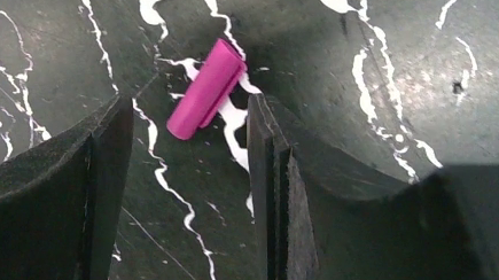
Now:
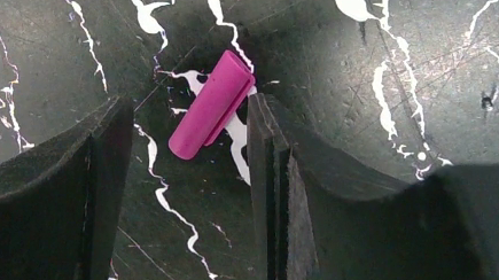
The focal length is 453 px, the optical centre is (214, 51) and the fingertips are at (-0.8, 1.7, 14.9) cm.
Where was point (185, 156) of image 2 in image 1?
[182, 137]
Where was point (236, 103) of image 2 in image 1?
[228, 87]
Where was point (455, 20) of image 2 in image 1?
[427, 11]
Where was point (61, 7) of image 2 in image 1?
[72, 0]
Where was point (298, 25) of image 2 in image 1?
[285, 16]
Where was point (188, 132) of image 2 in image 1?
[185, 115]
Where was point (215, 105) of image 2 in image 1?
[209, 90]
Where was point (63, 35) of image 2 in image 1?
[73, 25]
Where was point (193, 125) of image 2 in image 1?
[189, 109]
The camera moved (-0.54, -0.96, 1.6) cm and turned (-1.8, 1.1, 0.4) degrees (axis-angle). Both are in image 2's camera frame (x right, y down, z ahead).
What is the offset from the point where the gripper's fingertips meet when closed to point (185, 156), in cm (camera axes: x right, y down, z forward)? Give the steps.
In image 1: (182, 137)
Lens distortion: small
Corrected for the turn = (182, 137) rotated by (1.8, -1.1, -0.4) degrees = (174, 123)
Shift in y = 123 - 156 = -33 px
Pixels from centre = 123 - 51 = 72 px
Depth = (focal length * move down - pixels from centre * move ahead) / shift = (453 * (-0.96) - 72 * 1.6) / (-33) = (-434.88 - 115.2) / (-33) = -550.08 / (-33) = 16.7 cm
Right of the camera = (x - centre x) * depth / focal length = (185 - 214) * 16.7 / 453 = -1.1 cm
Down from the camera = (y - centre y) * depth / focal length = (156 - 51) * 16.7 / 453 = 3.9 cm
From the fingertips = (right, down, depth) - fingertips = (-1.1, 3.9, 16.7) - (-0.8, 1.7, 14.9) = (-0.3, 2.2, 1.8) cm
Is that point where the fingertips would close? no
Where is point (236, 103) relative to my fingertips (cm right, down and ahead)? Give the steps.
In image 1: (228, 87)
Lens distortion: small
Corrected for the turn = (228, 87) rotated by (1.8, -1.1, -0.4) degrees = (219, 73)
Shift in y = 73 - 103 = -30 px
Pixels from centre = 73 - 51 = 22 px
Depth = (focal length * move down - pixels from centre * move ahead) / shift = (453 * (-0.96) - 22 * 1.6) / (-30) = (-434.88 - 35.2) / (-30) = -470.08 / (-30) = 15.7 cm
Right of the camera = (x - centre x) * depth / focal length = (236 - 214) * 15.7 / 453 = 0.8 cm
Down from the camera = (y - centre y) * depth / focal length = (103 - 51) * 15.7 / 453 = 1.8 cm
From the fingertips = (right, down, depth) - fingertips = (0.8, 1.8, 15.7) - (-0.8, 1.7, 14.9) = (1.6, 0.1, 0.8) cm
Is that point where the fingertips would close? yes
